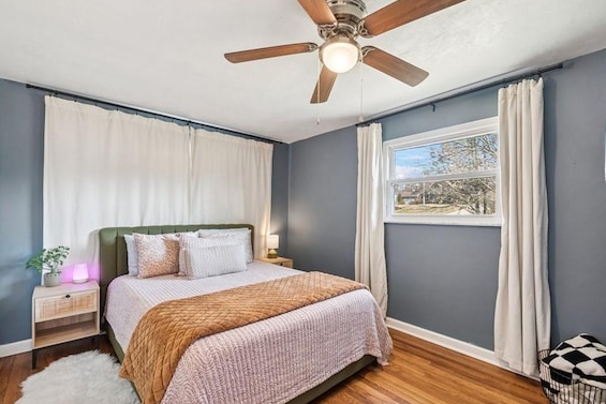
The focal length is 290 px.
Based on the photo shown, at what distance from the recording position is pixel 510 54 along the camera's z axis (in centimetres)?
203

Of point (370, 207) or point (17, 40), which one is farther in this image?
point (370, 207)

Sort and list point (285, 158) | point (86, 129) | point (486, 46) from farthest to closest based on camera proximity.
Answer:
point (285, 158)
point (86, 129)
point (486, 46)

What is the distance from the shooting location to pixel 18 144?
2712 mm

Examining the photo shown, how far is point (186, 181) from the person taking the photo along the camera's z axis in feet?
11.9

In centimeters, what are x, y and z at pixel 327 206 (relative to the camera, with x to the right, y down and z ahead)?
(35, 6, 404)

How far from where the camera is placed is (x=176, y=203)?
3550mm

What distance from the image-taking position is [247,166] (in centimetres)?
418

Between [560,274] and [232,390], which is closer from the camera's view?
[232,390]

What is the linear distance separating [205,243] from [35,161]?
1713 mm

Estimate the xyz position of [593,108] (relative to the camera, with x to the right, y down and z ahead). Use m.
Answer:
(2.09, -0.67, 2.00)

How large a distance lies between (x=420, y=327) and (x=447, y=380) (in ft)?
2.57

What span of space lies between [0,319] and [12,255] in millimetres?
559

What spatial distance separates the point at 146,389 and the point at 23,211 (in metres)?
2.25

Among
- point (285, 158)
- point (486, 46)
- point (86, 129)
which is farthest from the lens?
point (285, 158)

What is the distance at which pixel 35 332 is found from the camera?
2529 mm

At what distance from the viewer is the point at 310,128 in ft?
12.9

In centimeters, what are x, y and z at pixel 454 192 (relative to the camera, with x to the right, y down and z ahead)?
(153, -9, 284)

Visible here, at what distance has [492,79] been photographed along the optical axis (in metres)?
2.42

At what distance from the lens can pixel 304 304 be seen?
1999mm

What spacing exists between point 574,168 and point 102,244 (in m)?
4.20

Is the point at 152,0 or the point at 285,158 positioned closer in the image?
the point at 152,0

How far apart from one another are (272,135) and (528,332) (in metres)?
3.68
